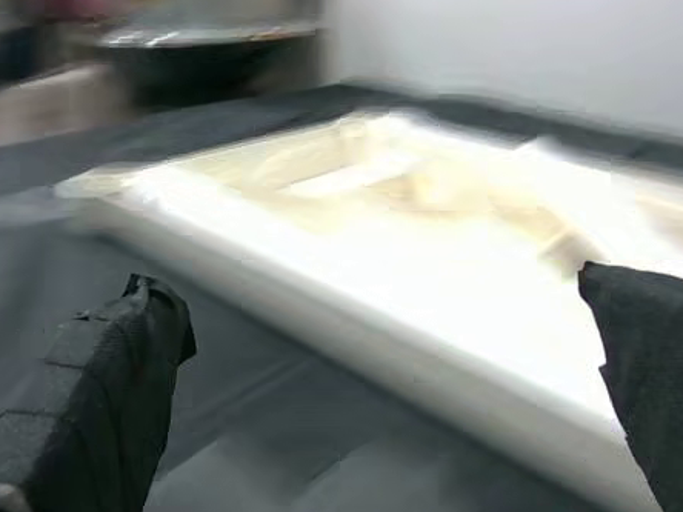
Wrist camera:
Find the distance between the spot at pixel column 446, row 237 and the camera.
0.450m.
What is the distance between the camera and the spot at pixel column 328, row 482?
0.280m.
what is distance of the spot at pixel column 489, row 375 to the camera
0.298m.
Depth of the spot at pixel column 416, row 497 from the viewer?
0.271m.
